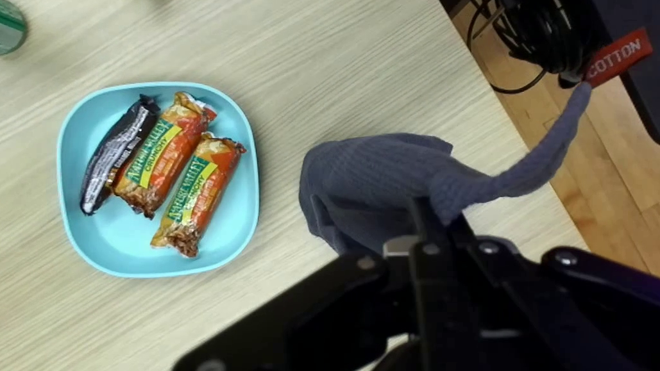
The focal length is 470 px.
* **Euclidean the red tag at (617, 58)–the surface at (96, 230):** 0.519 m
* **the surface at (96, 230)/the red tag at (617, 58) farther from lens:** The surface at (96, 230)
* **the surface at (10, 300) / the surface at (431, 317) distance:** 0.535 m
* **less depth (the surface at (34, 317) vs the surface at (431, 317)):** The surface at (431, 317)
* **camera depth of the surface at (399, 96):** 0.492 m
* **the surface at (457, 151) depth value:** 0.498 m
